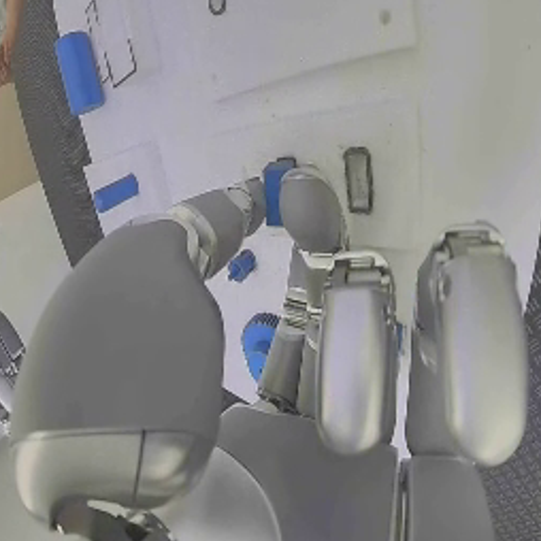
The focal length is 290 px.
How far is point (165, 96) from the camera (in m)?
0.184
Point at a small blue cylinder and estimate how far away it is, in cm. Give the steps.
Position in the image: (75, 56)
Endpoints: (70, 35), (88, 109)
Size in pixels = √((88 - 70)² + (109 - 35)²) = 76 px
True size ≈ 5.8 cm
Distance from the camera = focal length · true size / size in pixels = 290 · 5.8 / 76 = 22.1 cm
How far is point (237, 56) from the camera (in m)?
0.131
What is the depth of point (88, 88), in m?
0.218
